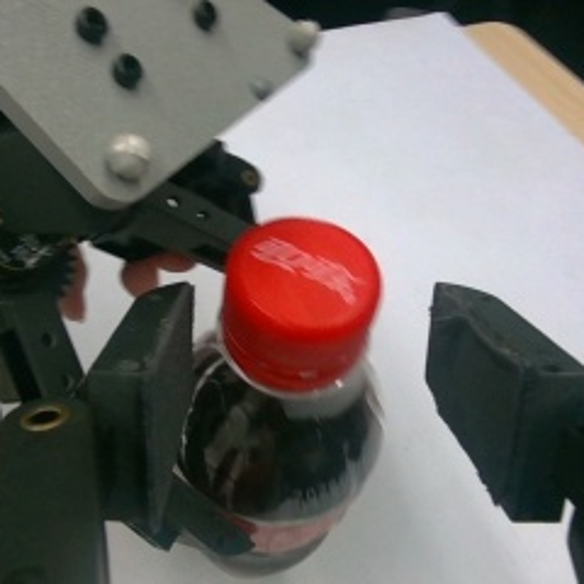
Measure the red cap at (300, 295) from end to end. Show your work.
Actual size: about 3.0 cm
Endpoints: (281, 391), (316, 219)
Apparent size = sqrt((316 - 281)^2 + (391 - 219)^2) = 176 px
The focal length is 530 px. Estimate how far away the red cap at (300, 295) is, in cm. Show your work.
Distance = focal length * actual size / apparent size = 530 * 3.0 / 176 = 9.0 cm
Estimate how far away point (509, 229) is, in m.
0.374
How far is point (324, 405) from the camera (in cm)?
10.0
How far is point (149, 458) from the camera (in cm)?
8.4
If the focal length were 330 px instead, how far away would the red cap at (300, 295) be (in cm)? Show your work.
Distance = focal length * actual size / apparent size = 330 * 3.0 / 176 = 5.6 cm
